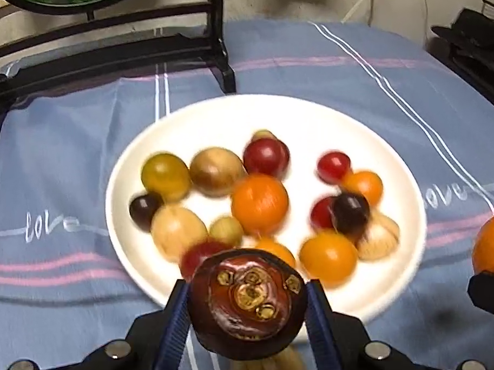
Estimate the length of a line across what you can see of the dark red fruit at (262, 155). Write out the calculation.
Real size ≈ 3.9 cm
Endpoints: (243, 152), (289, 160)
Apparent size = √((289 − 243)² + (160 − 152)²) = 47 px
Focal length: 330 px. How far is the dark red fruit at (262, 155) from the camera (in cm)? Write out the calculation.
Distance = focal length × real size / apparent size = 330 × 3.9 / 47 = 27.4 cm
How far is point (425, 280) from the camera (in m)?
0.23
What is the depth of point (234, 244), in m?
0.22
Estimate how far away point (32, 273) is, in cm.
22.3
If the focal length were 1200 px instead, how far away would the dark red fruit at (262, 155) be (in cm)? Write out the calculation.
Distance = focal length × real size / apparent size = 1200 × 3.9 / 47 = 99.6 cm
